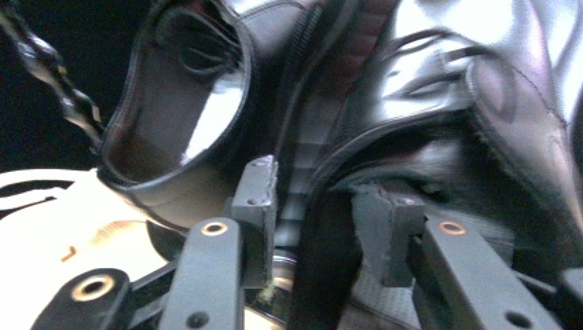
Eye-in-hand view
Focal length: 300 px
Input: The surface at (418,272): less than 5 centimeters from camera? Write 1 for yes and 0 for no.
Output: 0
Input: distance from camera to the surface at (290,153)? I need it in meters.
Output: roughly 0.216 meters
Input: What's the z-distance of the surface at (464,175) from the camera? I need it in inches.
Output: roughly 3.1 inches
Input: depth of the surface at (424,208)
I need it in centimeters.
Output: roughly 7.2 centimeters
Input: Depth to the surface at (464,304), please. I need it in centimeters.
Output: roughly 5.1 centimeters
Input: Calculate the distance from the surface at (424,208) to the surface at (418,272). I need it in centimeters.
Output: roughly 1.5 centimeters
